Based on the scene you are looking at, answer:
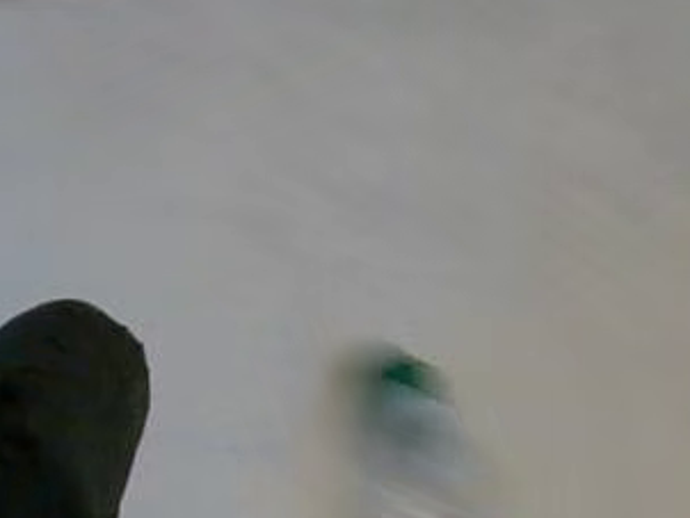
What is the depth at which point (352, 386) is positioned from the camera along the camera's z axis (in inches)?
12.97

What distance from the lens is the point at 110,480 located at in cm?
8.9

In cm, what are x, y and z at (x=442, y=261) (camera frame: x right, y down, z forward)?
(4.1, 0.1, 38.9)

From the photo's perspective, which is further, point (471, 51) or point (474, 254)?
point (471, 51)

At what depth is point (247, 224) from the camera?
39.0 centimetres

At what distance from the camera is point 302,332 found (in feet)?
1.142

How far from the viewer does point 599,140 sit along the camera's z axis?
469mm

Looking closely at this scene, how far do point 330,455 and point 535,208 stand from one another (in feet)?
0.568

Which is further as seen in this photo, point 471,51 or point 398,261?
point 471,51

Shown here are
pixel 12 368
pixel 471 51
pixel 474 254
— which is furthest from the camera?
pixel 471 51

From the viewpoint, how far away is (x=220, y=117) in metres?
0.442

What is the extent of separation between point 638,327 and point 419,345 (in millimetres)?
94

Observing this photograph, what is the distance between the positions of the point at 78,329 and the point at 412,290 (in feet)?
0.919

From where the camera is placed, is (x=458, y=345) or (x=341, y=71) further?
(x=341, y=71)

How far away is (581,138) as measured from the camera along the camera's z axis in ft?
1.540

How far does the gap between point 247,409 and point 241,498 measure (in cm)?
3.5

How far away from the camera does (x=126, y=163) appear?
16.04 inches

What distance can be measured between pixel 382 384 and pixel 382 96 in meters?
0.191

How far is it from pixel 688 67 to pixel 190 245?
32.3 centimetres

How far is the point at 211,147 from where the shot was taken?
0.424 meters

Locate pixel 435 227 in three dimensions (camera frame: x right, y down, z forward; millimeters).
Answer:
(40, -14, 405)

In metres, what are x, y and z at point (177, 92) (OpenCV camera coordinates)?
(-0.081, -0.080, 0.450)

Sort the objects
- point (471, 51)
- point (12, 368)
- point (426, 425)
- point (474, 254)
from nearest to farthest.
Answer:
point (12, 368)
point (426, 425)
point (474, 254)
point (471, 51)
